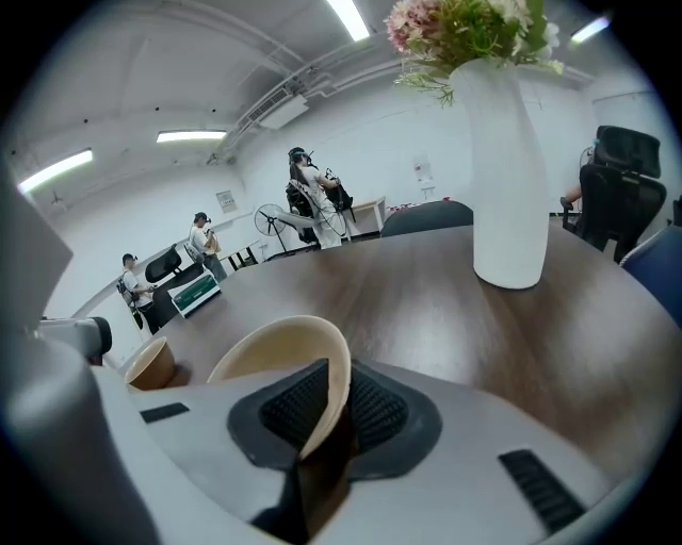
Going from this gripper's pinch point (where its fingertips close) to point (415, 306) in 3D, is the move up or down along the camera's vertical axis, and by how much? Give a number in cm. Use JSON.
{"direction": "up", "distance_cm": 2.3}

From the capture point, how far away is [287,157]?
283.7 centimetres

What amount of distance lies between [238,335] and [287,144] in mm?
3921

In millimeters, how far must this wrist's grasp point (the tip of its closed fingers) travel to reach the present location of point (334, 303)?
121

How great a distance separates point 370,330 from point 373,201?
222.2 centimetres

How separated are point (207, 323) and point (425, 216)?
0.781 metres

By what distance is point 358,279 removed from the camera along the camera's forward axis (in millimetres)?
265

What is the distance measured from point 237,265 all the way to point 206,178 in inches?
85.11

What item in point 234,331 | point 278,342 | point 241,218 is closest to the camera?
point 278,342

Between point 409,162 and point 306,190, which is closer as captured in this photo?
point 306,190

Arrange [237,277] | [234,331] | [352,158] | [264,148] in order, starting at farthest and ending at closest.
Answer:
[264,148]
[352,158]
[237,277]
[234,331]

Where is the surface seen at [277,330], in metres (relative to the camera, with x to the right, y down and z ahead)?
(-0.056, 0.046, 0.135)

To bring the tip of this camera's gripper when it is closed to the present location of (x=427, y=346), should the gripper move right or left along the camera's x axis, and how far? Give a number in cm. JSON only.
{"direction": "right", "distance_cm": 8.2}

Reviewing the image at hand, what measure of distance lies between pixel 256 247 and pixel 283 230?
0.929 metres

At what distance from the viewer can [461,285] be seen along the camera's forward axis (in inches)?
6.60

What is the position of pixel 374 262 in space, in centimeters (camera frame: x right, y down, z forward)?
(6.4, -3.1, 30.1)

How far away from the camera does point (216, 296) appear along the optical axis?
46.8cm

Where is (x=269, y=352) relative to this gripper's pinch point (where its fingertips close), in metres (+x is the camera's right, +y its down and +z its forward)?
(-0.060, 0.016, 0.028)

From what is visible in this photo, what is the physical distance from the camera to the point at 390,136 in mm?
2086

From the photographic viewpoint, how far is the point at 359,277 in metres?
0.269

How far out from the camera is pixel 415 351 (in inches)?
4.85

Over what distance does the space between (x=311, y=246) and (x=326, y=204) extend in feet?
7.204

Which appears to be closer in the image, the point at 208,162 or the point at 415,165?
the point at 415,165

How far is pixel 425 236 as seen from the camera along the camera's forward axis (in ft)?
1.091

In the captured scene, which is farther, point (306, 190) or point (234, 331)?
point (306, 190)

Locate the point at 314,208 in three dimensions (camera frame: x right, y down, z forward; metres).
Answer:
(-0.261, -0.712, 1.526)

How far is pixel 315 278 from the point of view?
32.2 centimetres
